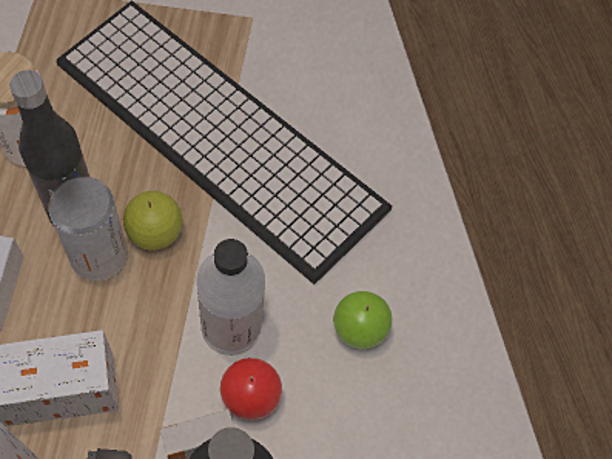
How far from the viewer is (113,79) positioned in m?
0.994

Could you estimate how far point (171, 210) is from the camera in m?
0.872

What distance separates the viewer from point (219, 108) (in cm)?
98.2

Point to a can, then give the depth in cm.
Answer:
(88, 228), 77.9 cm

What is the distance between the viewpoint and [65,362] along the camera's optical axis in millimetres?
757

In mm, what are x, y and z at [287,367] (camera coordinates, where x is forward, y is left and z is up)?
(856, 19, -146)

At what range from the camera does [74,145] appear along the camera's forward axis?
2.620 ft

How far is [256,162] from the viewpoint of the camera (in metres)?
0.951

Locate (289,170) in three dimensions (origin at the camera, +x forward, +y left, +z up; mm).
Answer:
(949, 21, 67)

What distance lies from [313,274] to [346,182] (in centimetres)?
12.1

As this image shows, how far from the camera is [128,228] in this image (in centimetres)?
86.8

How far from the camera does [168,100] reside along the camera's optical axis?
3.222 feet
